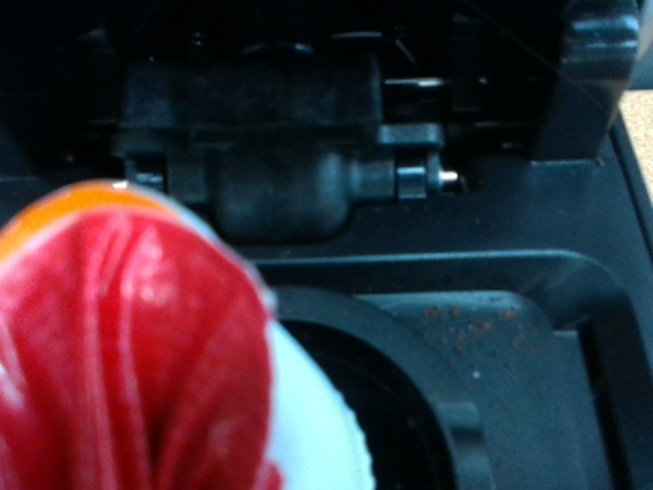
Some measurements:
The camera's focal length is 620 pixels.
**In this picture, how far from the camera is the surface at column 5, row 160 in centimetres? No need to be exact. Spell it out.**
Ten centimetres

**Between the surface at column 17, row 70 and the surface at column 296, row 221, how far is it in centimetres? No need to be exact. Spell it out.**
Five centimetres

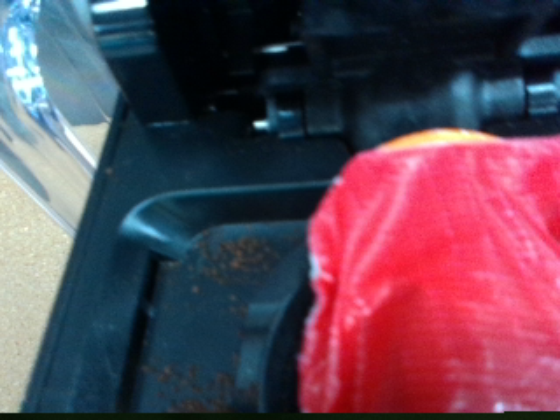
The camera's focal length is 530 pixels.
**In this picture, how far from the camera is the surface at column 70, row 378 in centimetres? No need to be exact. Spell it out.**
Eight centimetres

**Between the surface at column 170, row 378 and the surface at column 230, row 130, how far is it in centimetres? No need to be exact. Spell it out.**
Five centimetres

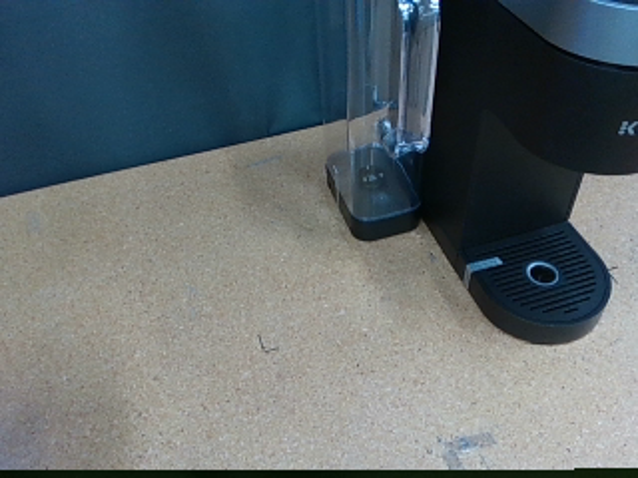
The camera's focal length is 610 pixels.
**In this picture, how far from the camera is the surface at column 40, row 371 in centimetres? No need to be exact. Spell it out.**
Fifty-four centimetres

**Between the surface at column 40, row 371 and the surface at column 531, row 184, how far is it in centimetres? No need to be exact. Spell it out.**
Forty-six centimetres

